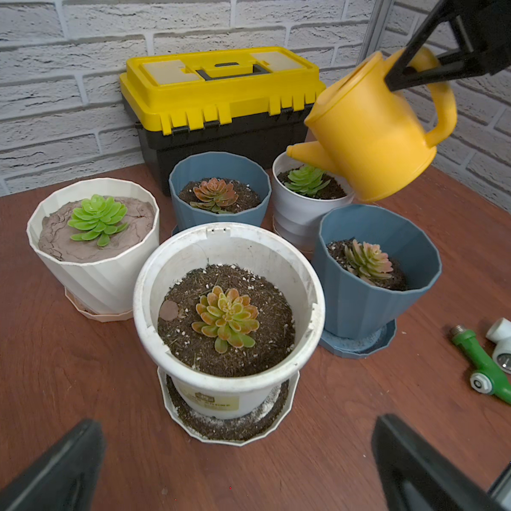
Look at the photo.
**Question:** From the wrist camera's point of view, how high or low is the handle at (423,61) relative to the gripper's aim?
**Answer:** up 5.0 inches

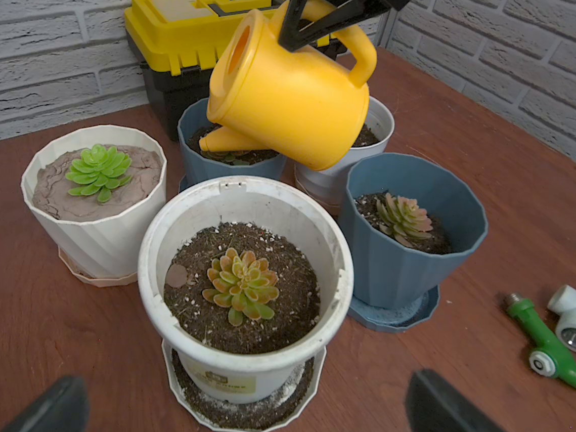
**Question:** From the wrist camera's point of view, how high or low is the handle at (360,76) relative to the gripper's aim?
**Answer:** up 1.5 inches

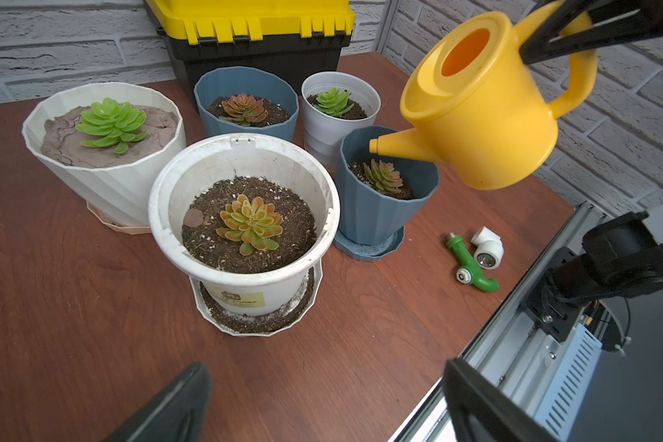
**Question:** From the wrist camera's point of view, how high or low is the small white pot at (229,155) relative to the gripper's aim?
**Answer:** up 1.2 inches

